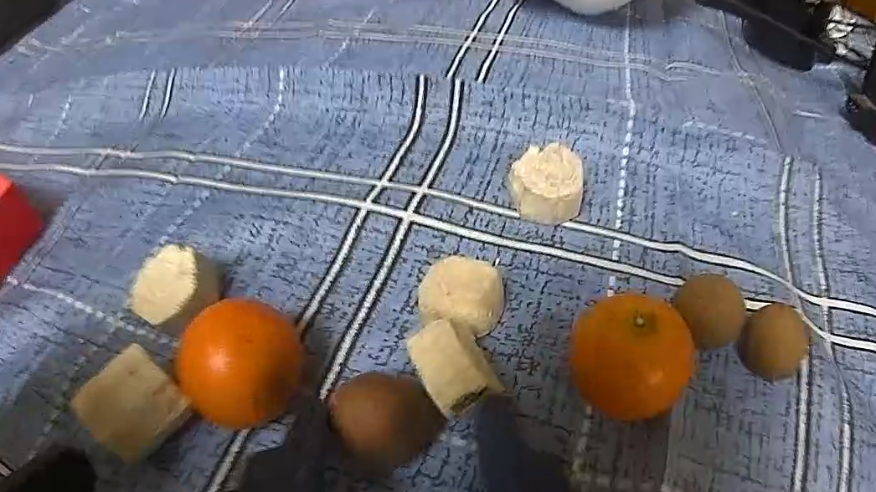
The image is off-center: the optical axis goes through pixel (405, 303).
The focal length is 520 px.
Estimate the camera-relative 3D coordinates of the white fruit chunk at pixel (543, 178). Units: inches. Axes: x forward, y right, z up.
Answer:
6.3, 1.8, 1.4
